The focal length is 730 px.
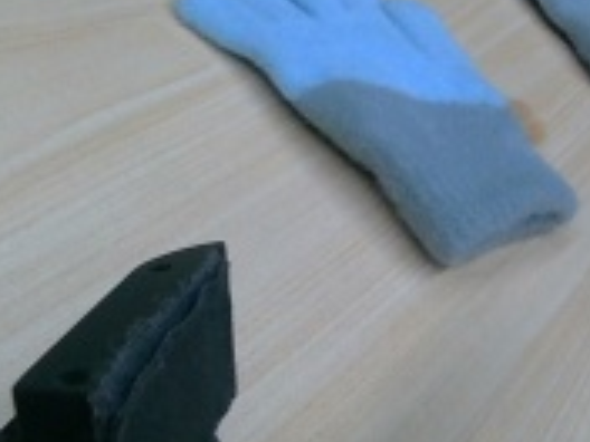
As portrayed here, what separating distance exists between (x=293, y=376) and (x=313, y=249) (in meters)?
0.037

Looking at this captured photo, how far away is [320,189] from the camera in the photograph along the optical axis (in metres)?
0.204

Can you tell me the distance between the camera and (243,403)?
6.26 inches

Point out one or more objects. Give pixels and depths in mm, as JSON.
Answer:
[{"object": "plain glove", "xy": [380, 92], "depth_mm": 215}]

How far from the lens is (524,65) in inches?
10.68

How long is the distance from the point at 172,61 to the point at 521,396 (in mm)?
137

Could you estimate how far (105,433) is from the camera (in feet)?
0.231

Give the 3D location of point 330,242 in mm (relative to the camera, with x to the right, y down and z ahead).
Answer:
(10, 6, 193)

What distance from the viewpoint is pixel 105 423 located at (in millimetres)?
71

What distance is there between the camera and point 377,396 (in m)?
0.167

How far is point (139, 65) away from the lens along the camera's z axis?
21.8cm

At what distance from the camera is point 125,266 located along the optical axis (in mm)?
175

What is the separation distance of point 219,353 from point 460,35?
20.9 cm

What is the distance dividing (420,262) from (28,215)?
0.096m

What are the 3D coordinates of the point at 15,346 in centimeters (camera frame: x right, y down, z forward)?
(-5.5, 2.5, 15.8)

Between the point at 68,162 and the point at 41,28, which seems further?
the point at 41,28

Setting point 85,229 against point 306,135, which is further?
point 306,135

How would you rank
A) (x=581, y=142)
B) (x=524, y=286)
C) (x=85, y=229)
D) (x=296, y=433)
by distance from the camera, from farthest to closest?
(x=581, y=142), (x=524, y=286), (x=85, y=229), (x=296, y=433)
